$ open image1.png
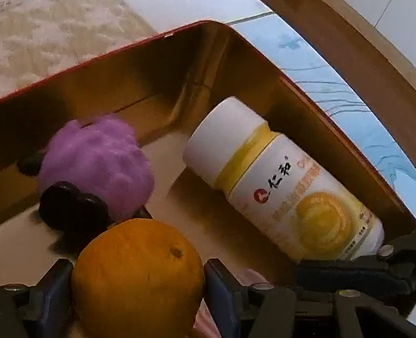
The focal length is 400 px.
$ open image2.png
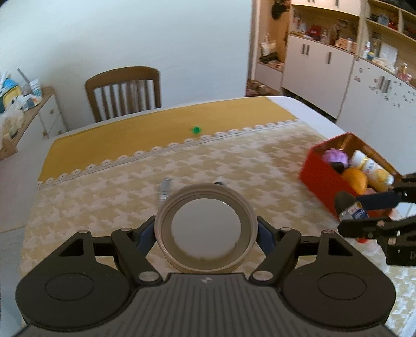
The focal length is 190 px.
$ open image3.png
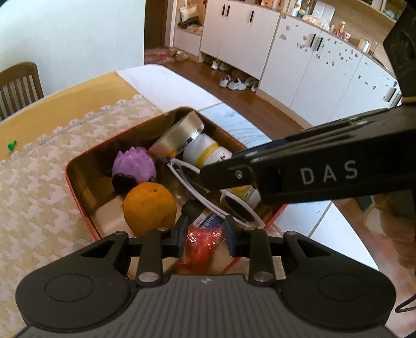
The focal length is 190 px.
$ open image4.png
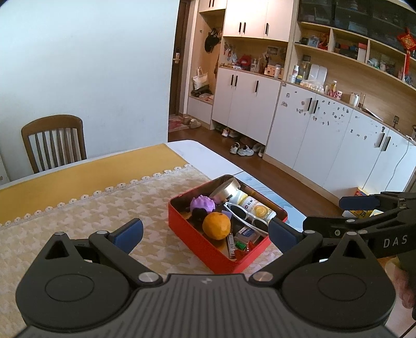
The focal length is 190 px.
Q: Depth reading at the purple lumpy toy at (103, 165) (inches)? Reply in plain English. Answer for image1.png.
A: The depth is 6.3 inches.
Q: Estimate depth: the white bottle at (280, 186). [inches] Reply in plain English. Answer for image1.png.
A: About 7.2 inches from the camera.
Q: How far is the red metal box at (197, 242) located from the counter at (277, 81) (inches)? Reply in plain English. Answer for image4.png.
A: Around 80.3 inches, point to point.
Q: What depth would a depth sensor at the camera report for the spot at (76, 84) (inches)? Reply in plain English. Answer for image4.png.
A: It's 34.3 inches away.
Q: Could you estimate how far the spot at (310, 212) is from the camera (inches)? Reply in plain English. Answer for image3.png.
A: The camera is 10.0 inches from the spot at (310, 212).
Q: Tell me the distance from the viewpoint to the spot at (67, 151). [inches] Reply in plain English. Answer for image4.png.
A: Somewhere near 37.1 inches.
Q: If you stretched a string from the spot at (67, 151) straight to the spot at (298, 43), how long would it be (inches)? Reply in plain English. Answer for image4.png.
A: Somewhere around 89.4 inches.
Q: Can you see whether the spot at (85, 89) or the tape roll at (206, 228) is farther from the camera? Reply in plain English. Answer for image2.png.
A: That's the spot at (85, 89).
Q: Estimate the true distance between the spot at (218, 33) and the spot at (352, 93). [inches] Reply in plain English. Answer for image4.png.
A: About 85.0 inches, straight-line.
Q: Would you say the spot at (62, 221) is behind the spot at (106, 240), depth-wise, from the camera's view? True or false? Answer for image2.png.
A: True.
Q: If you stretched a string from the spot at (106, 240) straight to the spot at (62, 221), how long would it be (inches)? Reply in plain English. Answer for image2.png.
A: That's roughly 9.7 inches.
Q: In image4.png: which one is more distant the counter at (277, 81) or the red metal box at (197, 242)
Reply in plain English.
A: The counter, it's more distant.
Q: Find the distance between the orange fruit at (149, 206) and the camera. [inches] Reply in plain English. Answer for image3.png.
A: Approximately 6.4 inches.
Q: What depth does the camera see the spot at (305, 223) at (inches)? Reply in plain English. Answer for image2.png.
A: Roughly 10.1 inches.
